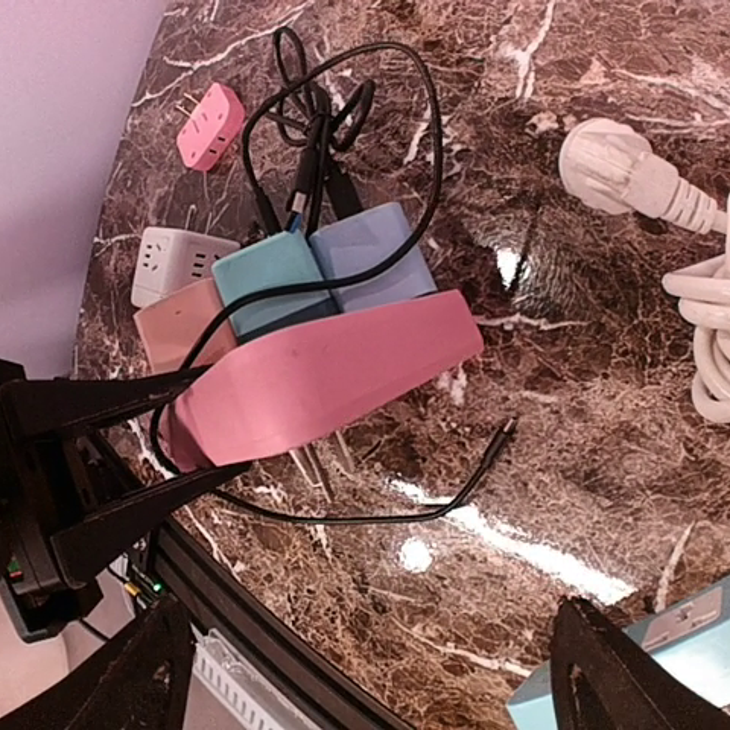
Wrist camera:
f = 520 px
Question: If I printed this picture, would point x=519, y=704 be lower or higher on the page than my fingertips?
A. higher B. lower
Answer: B

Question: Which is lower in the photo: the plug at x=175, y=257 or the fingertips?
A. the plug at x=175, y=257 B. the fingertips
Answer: B

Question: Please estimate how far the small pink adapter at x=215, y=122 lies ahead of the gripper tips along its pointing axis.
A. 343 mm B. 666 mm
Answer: A

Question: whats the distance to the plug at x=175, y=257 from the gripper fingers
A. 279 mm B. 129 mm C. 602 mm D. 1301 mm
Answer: A

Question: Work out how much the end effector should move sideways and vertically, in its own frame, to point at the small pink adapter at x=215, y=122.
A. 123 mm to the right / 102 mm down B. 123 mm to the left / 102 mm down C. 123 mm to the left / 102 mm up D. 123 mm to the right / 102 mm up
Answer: C

